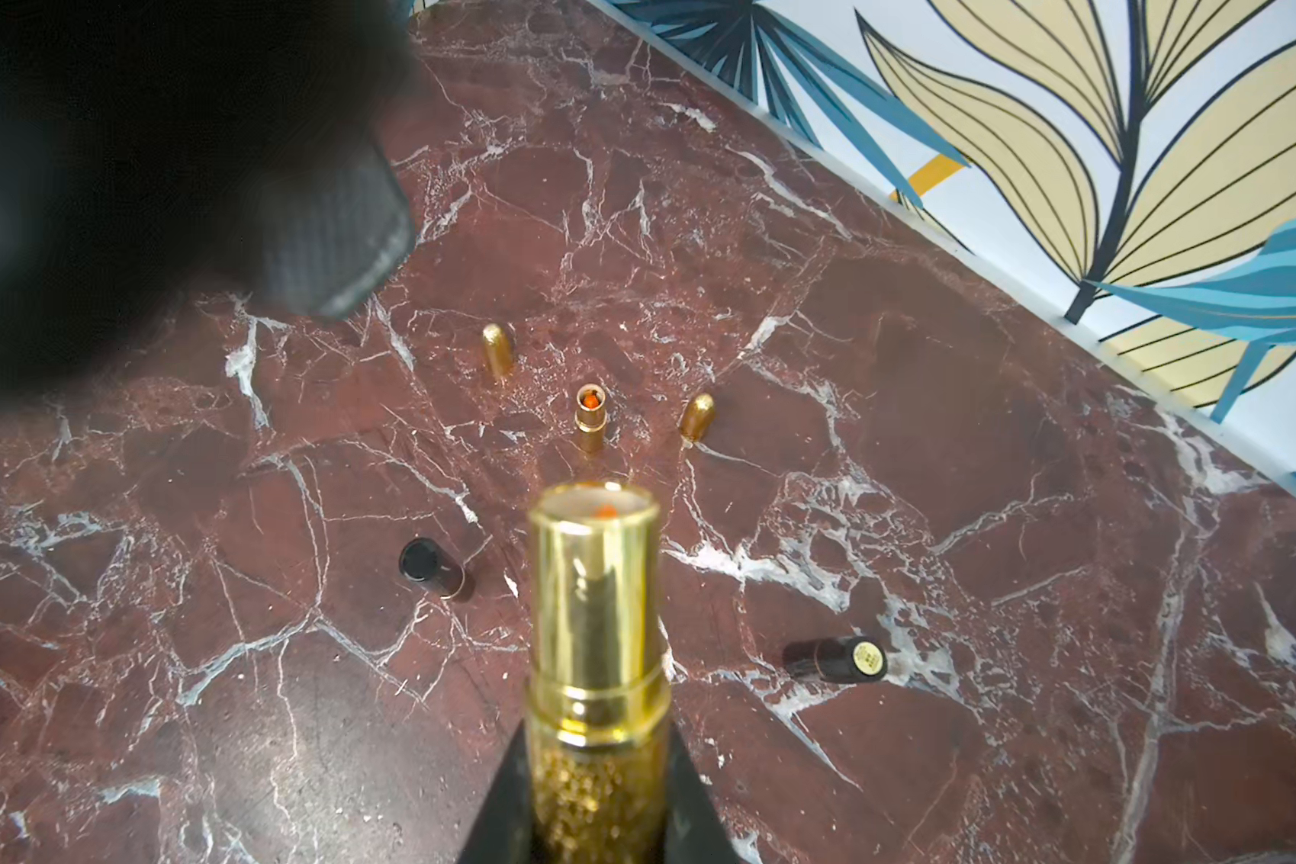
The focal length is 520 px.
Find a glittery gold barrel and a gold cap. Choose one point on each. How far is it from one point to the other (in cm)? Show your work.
Glittery gold barrel: at (596, 686), depth ≈ 6.0 cm
Gold cap: at (698, 415), depth ≈ 32.3 cm
Difference across the image ≈ 8.1 cm
Depth difference = 32.3 - 6.0 = 26.3 cm
Total distance = √(difference across the image² + depth difference²) = √(8.1² + 26.3²) = 27.5 cm
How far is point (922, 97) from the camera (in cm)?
39.2
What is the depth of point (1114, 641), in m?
0.304
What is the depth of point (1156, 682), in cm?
29.6
